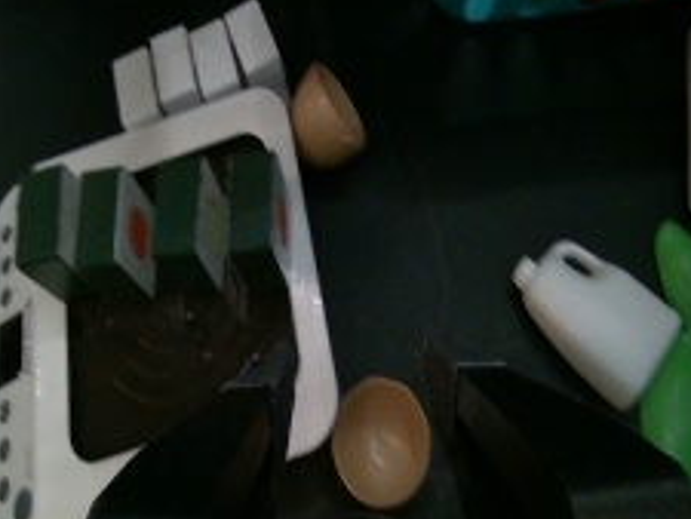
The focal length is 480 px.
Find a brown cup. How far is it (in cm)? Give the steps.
Location: (379, 440)
Opposite edges: (333, 442), (431, 442)
Size in pixels = 431 − 333 = 98 px
Physical size ≈ 4.4 cm
Depth = focal length × physical size ÷ size in pixels = 480 × 4.4 ÷ 98 = 21.6 cm
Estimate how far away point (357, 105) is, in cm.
30.2
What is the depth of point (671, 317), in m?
0.222
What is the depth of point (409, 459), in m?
0.226
